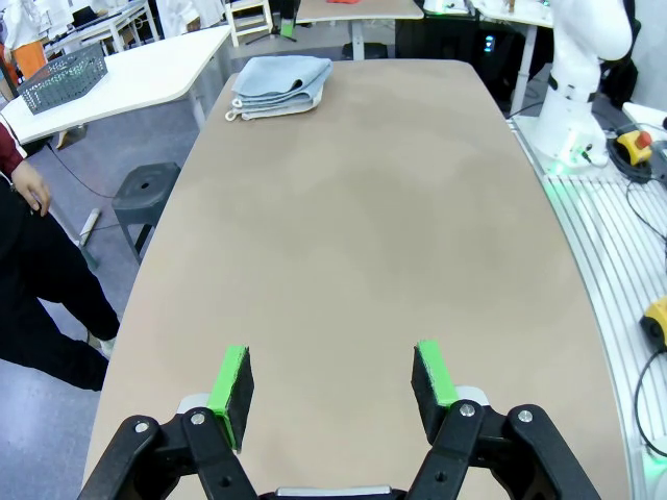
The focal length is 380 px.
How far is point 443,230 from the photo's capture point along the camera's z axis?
0.483 meters

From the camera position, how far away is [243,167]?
1.979 feet

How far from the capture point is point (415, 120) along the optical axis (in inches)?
25.60

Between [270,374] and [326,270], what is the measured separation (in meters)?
0.145

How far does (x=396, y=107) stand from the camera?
683mm

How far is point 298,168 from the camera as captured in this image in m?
0.585

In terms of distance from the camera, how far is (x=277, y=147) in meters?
0.630

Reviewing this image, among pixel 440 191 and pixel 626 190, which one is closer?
pixel 440 191

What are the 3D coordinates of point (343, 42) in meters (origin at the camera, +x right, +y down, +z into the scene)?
(0.100, -1.974, 3.103)

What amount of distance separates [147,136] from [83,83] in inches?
60.50

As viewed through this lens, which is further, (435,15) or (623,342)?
(435,15)

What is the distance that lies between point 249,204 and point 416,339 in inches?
12.12

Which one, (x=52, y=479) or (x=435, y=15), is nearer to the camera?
(x=52, y=479)

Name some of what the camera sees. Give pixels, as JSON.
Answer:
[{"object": "dark grey mesh basket", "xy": [63, 82]}]

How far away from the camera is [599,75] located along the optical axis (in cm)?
59.8

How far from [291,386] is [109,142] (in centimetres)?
287.3

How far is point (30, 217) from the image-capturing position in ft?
2.341

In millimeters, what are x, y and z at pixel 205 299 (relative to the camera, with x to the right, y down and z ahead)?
(-156, 53, 446)
